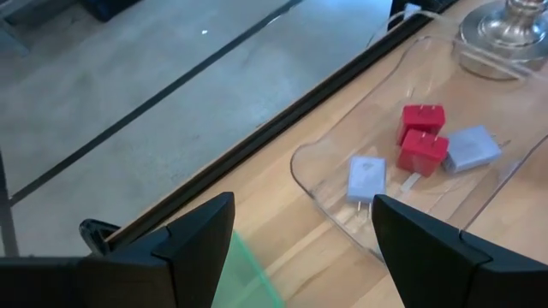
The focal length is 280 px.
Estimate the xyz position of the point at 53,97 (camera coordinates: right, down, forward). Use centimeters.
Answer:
(-160.0, -42.2, 196.6)

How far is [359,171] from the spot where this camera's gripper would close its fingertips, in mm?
260

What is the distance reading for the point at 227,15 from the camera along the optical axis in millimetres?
1973

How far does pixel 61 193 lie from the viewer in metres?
1.564

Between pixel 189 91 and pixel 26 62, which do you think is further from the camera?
pixel 26 62

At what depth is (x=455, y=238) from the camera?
6.9 centimetres

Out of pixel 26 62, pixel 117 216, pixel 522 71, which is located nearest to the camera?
pixel 522 71

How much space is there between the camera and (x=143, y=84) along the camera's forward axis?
1834mm

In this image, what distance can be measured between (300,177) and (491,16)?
0.365 m

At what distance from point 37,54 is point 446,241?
310.5 cm

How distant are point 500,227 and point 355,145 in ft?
0.638

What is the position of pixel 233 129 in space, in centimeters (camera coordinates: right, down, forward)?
(-23.6, -14.8, 151.7)

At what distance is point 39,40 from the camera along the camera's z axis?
2.347 meters

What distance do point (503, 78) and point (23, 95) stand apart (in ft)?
9.171

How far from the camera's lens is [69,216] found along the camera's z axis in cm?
148.0

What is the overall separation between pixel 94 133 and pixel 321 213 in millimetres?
1828

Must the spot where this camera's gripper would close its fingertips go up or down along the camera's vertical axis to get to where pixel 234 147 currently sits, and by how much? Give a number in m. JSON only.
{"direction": "up", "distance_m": 0.033}

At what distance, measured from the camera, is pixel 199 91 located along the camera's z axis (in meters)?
1.696

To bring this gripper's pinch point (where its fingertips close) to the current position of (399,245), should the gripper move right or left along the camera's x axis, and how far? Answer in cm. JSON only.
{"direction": "right", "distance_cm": 2.8}

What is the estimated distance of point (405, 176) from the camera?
36.7 cm

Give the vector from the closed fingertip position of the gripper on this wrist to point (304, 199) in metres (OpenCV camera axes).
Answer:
(0.028, 0.040, 0.273)

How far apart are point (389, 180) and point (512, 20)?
278 millimetres

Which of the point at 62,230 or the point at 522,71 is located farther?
the point at 62,230

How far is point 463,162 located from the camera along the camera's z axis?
1.098 feet

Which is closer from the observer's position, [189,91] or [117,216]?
[117,216]

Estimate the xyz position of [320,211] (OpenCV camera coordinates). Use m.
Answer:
(0.059, 0.074, 0.371)

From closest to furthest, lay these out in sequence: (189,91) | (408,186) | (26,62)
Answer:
(408,186)
(189,91)
(26,62)
